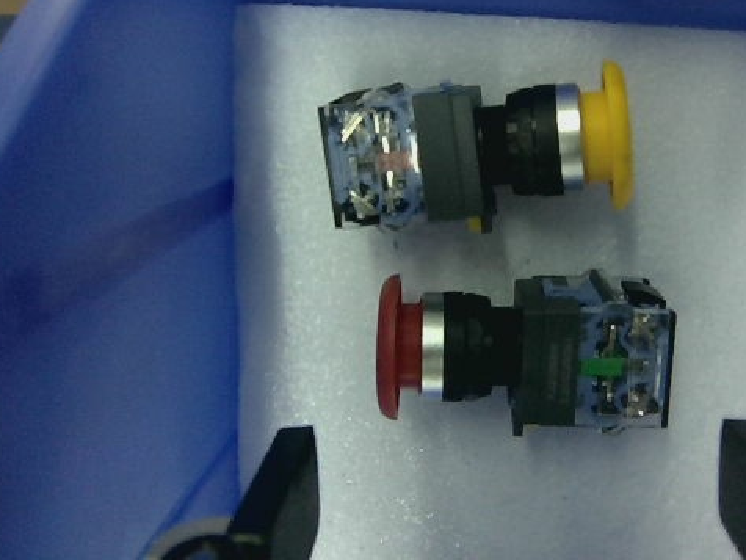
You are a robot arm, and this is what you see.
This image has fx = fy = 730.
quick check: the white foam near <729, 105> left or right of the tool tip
Right, judging by the image.

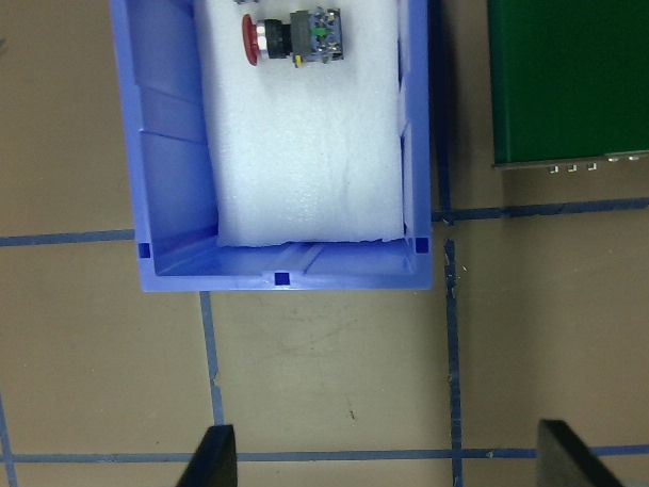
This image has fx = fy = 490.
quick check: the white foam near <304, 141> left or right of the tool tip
Left, judging by the image.

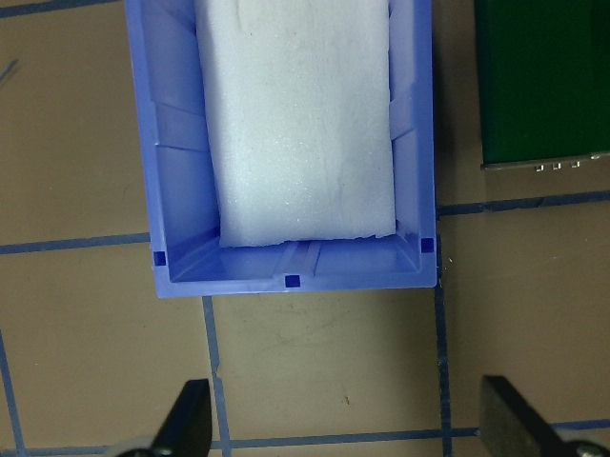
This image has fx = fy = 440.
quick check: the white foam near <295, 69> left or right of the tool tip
Left, judging by the image.

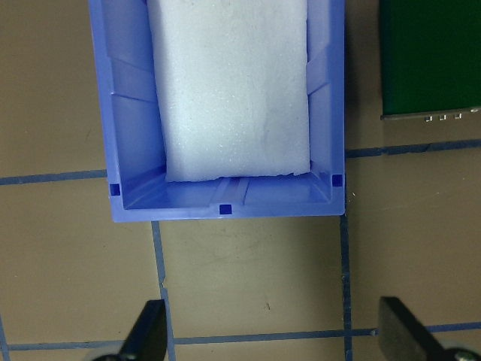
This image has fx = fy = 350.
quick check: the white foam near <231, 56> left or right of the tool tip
Left, judging by the image.

